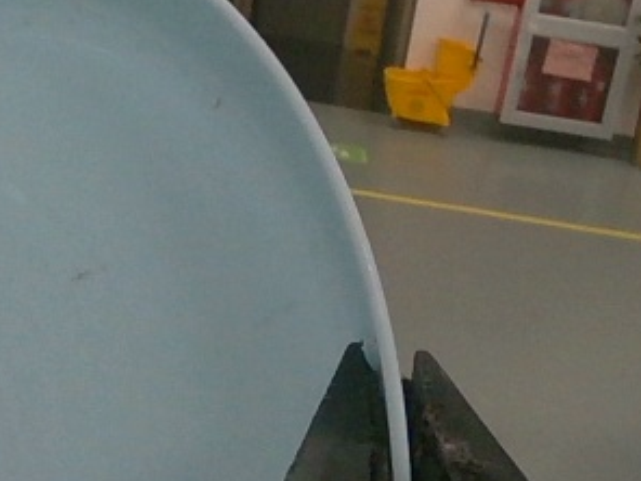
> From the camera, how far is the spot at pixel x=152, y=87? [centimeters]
Estimated at 12.9 centimeters.
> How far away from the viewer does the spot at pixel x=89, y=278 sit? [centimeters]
12.9 centimeters.
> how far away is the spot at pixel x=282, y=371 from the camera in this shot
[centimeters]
Roughly 11.2 centimeters.
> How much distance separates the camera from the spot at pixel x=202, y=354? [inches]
It's 4.7 inches away.
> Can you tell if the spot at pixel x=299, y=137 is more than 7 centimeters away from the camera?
yes
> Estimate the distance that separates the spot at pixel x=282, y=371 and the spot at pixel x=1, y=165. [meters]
Best guess: 0.062 meters.
